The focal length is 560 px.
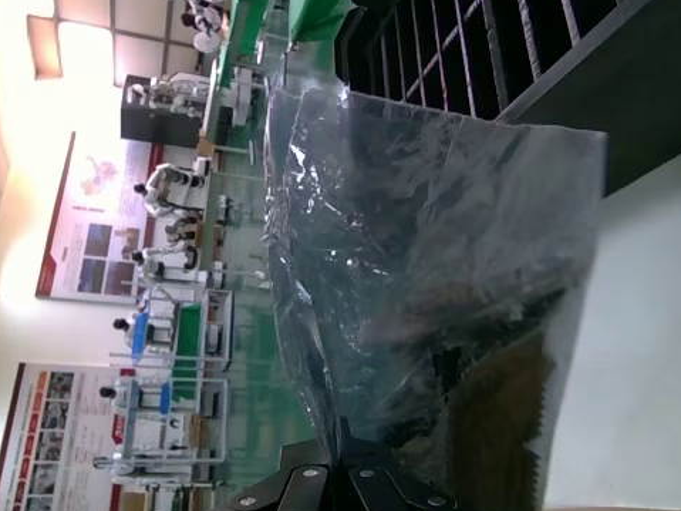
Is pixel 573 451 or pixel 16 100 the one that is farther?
pixel 16 100

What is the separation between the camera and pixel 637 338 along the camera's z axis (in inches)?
17.61

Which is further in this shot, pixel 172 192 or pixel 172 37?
pixel 172 37

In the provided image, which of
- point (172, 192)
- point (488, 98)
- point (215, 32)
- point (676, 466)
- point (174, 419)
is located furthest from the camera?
point (174, 419)

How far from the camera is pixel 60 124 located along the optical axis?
779.5 centimetres

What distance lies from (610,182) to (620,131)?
8.0 cm

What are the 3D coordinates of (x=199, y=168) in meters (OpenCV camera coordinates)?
(-1.168, -0.720, 4.550)

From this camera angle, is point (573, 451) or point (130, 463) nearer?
point (573, 451)

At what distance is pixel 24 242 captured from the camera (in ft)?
23.646

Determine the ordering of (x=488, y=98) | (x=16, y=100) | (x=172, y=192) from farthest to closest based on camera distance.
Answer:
(x=16, y=100) → (x=172, y=192) → (x=488, y=98)

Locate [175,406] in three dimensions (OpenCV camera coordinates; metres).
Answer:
(-1.853, 1.687, 6.233)

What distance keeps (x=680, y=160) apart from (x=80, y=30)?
338.64 inches

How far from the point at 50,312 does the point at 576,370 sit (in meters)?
7.693

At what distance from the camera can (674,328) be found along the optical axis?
0.418m

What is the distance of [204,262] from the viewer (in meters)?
4.665

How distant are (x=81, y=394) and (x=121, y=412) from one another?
1.083m

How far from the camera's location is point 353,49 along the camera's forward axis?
2.354 feet

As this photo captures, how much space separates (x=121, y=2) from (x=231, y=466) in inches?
235.91

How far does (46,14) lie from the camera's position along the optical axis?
7.147 m

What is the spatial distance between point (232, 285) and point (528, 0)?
676.0 centimetres

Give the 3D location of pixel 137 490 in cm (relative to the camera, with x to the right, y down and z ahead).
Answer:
(-224.7, 258.9, 612.8)

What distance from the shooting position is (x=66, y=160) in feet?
25.154

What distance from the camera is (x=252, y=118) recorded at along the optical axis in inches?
249.89
